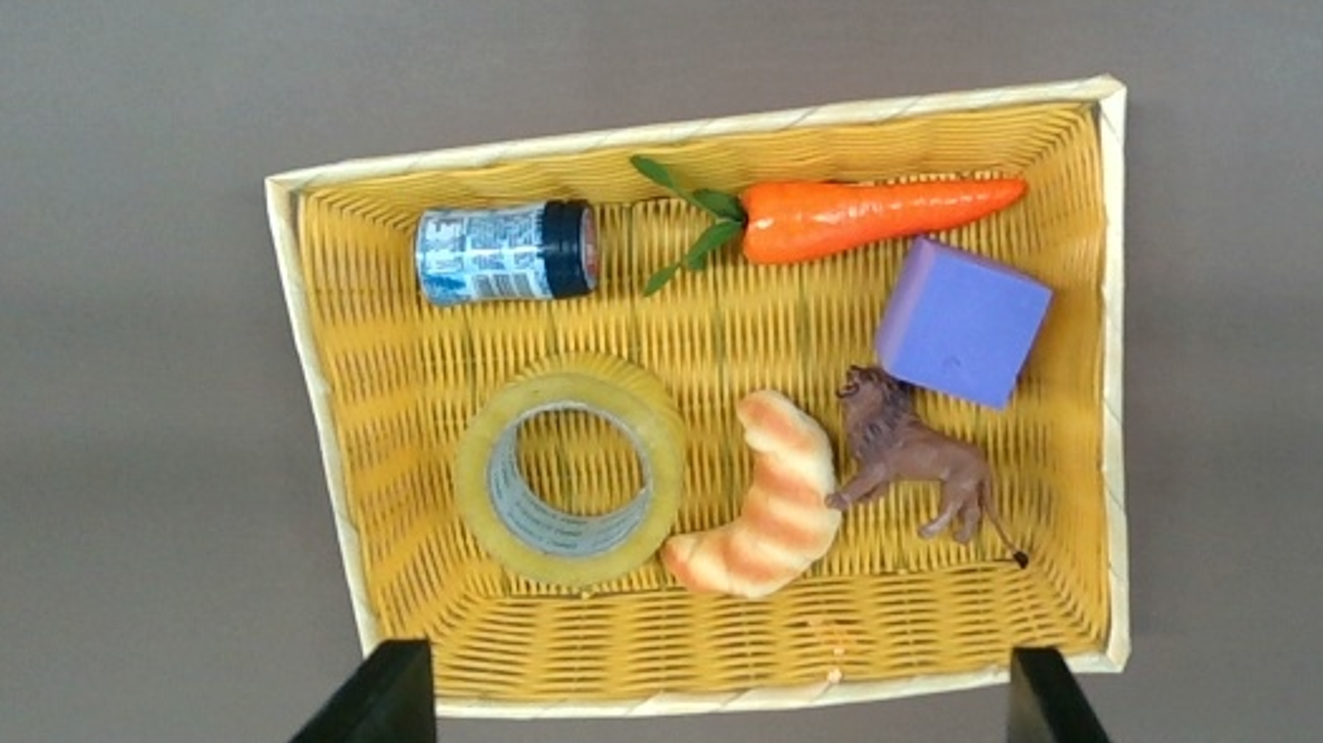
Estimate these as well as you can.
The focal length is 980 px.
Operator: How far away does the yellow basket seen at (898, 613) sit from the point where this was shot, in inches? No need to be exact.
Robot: 21
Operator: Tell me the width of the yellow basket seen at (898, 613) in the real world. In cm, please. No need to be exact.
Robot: 38
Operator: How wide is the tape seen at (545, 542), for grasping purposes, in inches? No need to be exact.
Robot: 4
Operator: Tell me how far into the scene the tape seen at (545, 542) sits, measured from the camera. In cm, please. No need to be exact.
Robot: 50
